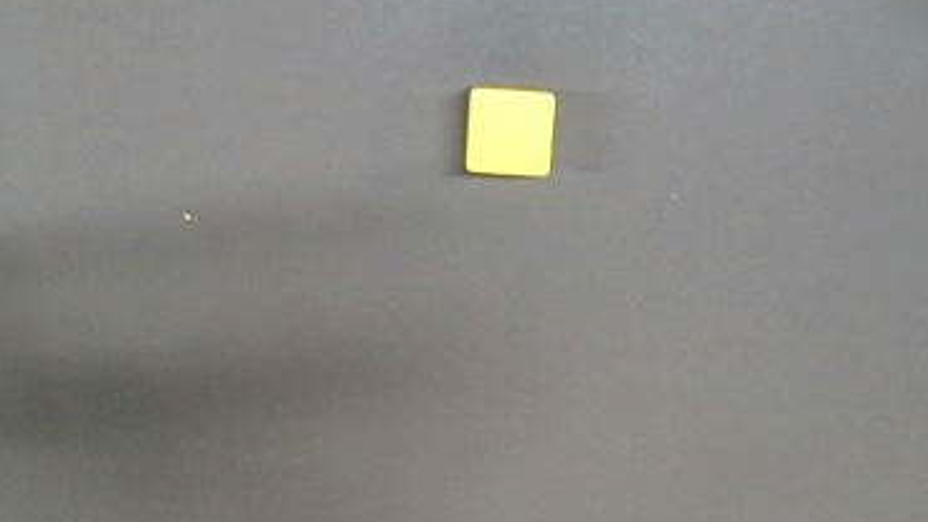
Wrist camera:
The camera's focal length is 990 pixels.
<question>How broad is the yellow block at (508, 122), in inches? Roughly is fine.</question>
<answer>Approx. 2 inches.</answer>
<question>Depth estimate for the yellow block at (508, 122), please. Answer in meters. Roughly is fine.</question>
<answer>Approx. 0.57 meters.</answer>
